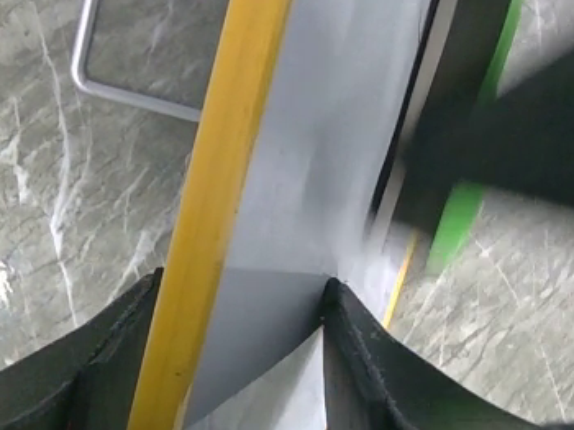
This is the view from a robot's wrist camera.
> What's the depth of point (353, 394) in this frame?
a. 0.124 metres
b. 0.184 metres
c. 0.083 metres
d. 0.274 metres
c
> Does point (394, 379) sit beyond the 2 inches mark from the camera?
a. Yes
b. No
a
